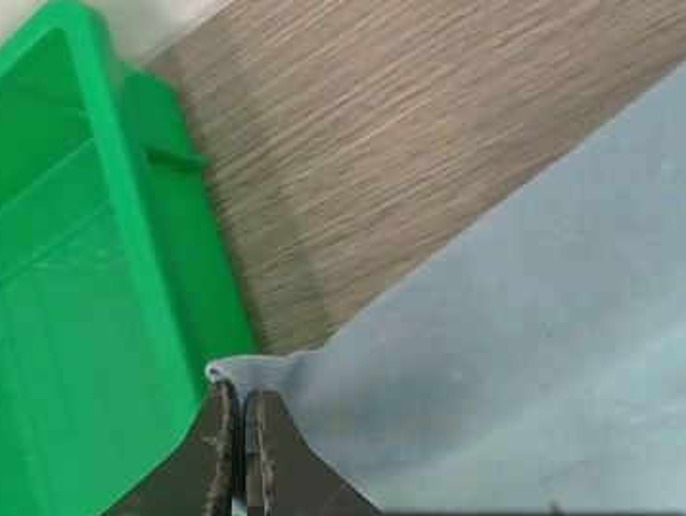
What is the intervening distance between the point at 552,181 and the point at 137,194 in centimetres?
12.7

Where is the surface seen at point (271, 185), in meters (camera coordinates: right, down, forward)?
(-0.028, -0.027, 0.285)

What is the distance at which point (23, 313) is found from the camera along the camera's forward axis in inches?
13.69

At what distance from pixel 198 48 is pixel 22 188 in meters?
0.11

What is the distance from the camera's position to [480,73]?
25.0cm

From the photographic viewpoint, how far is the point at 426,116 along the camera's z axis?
25.7cm

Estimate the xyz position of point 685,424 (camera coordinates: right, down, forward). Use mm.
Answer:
(93, 46, 213)

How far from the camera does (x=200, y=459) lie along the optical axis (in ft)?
0.34

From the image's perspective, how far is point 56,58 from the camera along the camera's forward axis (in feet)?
0.91

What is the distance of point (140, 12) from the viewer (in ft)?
1.04

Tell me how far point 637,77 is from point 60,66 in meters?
0.20

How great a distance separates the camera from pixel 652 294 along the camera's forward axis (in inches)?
8.61

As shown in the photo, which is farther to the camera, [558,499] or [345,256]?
[345,256]

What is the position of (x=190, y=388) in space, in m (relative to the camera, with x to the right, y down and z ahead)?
(-0.045, 0.038, 0.217)

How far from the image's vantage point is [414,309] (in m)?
0.24

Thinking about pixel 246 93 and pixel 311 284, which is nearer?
pixel 311 284

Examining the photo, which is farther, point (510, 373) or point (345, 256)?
point (345, 256)

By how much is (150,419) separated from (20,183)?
0.13m

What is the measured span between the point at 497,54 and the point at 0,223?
0.25 metres

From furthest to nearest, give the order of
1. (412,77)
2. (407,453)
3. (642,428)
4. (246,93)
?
(246,93) → (412,77) → (407,453) → (642,428)

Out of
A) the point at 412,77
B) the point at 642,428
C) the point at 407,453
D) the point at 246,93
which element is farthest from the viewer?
the point at 246,93

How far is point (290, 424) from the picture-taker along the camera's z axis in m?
0.12

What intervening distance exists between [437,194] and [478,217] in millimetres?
16
